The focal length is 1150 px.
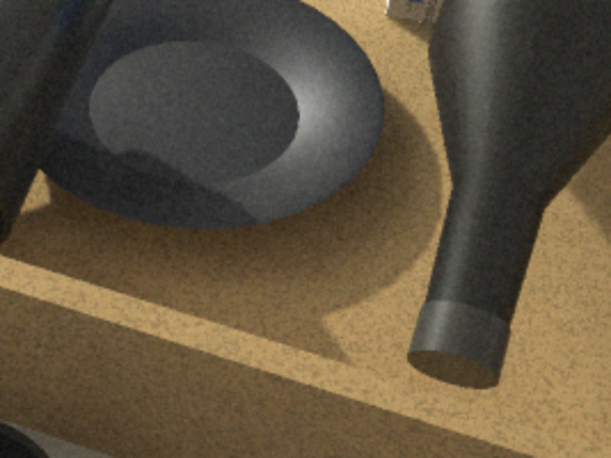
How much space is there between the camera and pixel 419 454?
1.093ft

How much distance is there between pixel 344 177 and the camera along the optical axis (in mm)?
460

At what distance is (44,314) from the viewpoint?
0.34 metres

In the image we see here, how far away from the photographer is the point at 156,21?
0.52 m

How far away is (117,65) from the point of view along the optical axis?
508 millimetres

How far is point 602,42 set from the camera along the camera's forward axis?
38.1cm

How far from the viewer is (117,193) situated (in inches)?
17.46
